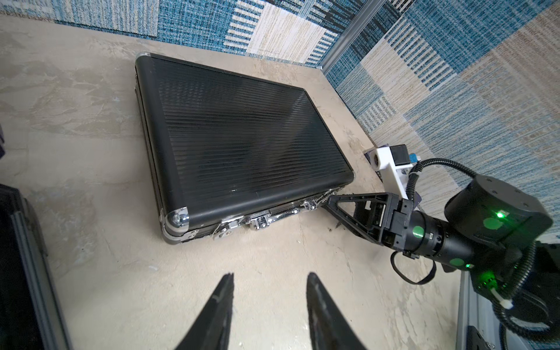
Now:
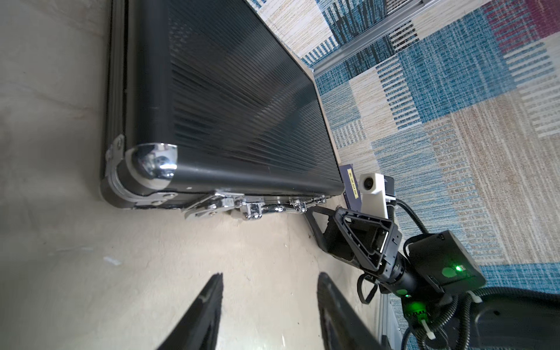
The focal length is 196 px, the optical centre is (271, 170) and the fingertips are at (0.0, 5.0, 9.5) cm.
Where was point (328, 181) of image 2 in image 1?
[334, 176]
